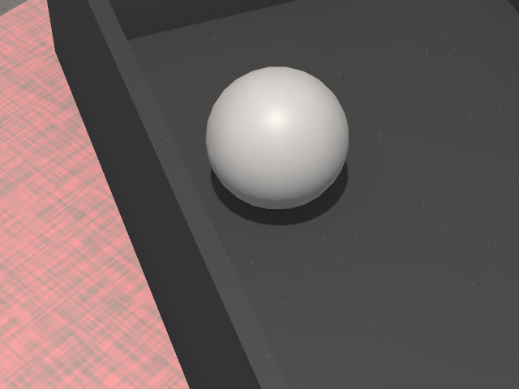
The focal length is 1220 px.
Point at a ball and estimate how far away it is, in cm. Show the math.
Pixel: (277, 138)
Edges: (206, 137), (348, 137)
Apparent size = 348 - 206 = 142 px
Actual size ≈ 6.5 cm
Depth = focal length × actual size / apparent size = 1220 × 6.5 / 142 = 55.8 cm
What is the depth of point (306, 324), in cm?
53.6
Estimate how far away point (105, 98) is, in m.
0.532
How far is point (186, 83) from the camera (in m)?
0.645
